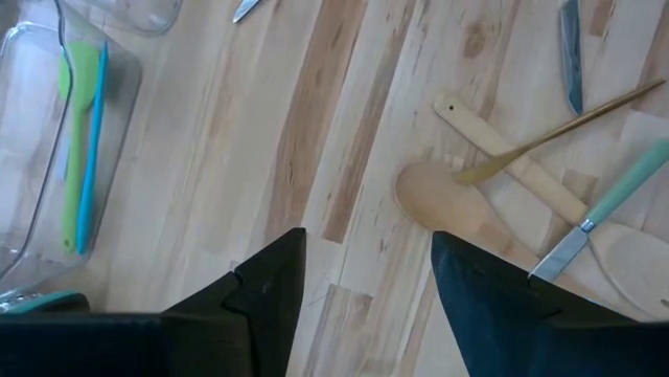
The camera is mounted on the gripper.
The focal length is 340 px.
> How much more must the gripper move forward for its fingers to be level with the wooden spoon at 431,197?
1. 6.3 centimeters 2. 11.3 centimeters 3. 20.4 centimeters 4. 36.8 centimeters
3
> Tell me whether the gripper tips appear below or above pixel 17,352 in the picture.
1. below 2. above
2
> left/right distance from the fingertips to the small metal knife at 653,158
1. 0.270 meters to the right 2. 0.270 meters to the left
1
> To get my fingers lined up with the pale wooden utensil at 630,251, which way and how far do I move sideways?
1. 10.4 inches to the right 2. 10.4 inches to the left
1
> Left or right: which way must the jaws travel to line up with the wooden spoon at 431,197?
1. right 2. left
1
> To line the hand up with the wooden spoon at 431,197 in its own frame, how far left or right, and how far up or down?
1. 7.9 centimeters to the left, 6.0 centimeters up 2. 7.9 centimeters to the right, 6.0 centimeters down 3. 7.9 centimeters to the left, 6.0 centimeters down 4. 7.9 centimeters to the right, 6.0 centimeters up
2
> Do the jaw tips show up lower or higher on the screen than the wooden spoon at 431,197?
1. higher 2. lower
2
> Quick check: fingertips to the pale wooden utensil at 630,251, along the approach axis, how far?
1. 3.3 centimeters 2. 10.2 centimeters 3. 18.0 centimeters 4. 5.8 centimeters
3
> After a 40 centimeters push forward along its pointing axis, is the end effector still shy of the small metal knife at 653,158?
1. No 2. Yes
1
